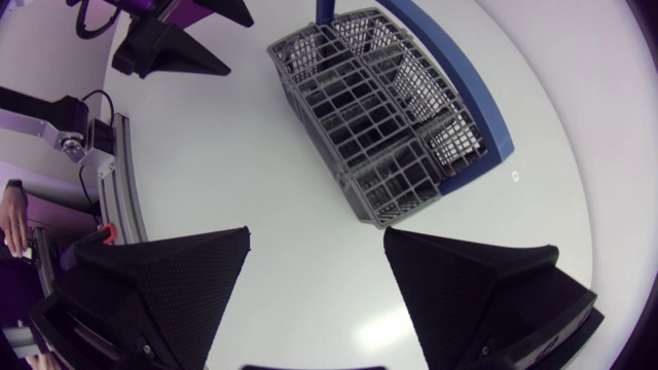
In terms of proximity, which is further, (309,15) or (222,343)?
(309,15)

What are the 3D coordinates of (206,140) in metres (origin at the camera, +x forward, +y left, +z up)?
(0.330, 0.176, 0.051)

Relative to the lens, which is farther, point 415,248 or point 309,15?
point 309,15

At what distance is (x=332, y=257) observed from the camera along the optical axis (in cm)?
29.1

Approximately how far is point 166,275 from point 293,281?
0.881 feet

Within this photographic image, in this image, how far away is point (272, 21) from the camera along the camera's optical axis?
1.232ft

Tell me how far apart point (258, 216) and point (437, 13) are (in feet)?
1.746

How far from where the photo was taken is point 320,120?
0.660 ft

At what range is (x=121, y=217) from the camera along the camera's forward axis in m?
0.275

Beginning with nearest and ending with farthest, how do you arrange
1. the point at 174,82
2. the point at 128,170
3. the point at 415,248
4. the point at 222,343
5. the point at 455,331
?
the point at 455,331
the point at 415,248
the point at 222,343
the point at 128,170
the point at 174,82

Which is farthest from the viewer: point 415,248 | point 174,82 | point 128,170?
point 174,82

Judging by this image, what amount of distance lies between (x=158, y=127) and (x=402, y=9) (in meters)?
0.409

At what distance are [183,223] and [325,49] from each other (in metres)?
0.308

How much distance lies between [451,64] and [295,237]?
264 mm

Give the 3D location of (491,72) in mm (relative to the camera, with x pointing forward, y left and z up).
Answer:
(340, -343, 201)

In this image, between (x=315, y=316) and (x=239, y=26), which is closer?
(x=315, y=316)

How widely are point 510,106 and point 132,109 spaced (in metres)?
0.756

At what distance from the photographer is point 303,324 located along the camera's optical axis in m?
0.273

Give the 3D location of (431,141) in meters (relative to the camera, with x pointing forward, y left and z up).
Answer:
(0.197, -0.103, 0.029)

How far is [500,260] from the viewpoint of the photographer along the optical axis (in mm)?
43

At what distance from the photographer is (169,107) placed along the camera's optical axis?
0.348 m

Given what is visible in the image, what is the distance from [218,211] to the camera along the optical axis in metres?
0.308

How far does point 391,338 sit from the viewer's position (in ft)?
0.860
